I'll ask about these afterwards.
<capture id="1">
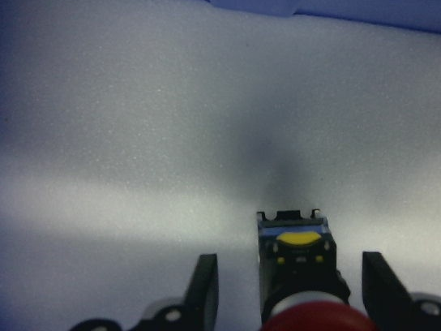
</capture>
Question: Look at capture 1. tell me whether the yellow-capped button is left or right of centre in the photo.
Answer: right

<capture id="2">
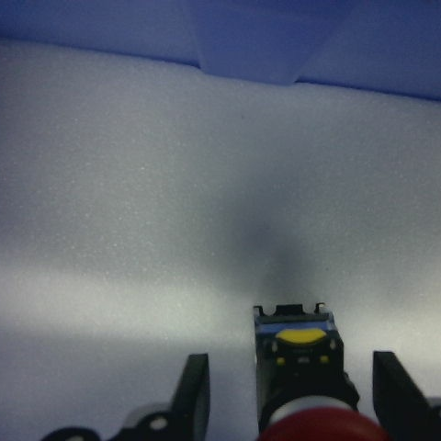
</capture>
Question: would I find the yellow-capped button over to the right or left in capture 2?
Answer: right

